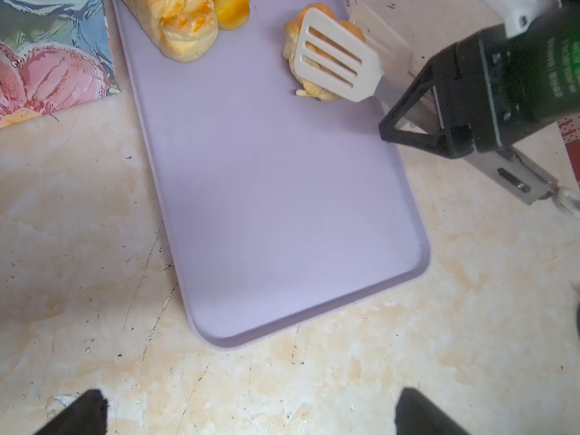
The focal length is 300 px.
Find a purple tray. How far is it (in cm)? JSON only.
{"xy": [278, 205], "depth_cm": 29.1}
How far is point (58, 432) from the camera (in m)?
0.078
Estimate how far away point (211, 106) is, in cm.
29.2
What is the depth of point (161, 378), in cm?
23.1
